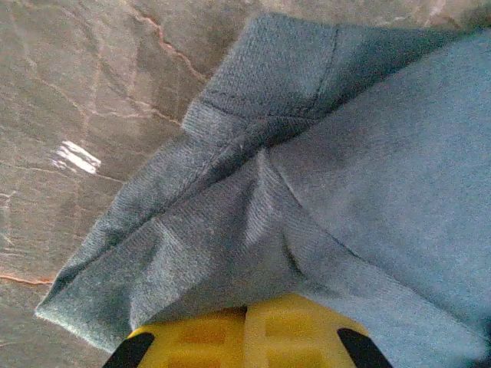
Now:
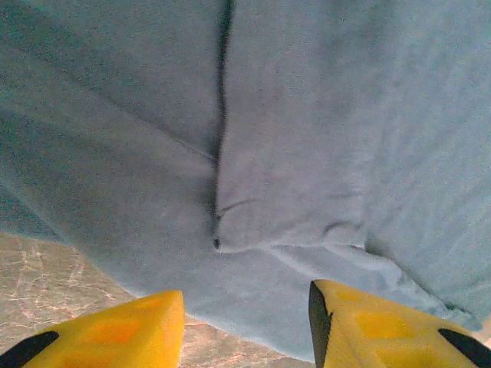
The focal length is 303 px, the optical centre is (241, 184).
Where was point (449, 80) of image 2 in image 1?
out of view
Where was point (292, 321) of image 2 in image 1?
out of view
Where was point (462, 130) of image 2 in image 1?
out of view
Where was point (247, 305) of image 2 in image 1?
out of view
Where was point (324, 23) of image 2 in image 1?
out of view
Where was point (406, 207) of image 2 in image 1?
out of view
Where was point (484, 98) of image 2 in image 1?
out of view
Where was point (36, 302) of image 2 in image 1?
out of view
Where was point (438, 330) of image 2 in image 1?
on the gripper
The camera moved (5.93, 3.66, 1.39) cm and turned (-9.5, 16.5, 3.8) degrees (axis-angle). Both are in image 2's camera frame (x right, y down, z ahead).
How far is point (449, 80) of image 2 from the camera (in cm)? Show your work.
Same point in image 1: out of view, so can't triangulate
Estimated depth ≈ 15.5 cm
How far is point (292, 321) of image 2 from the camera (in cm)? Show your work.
Same point in image 1: out of view, so can't triangulate
Estimated depth ≈ 22.3 cm
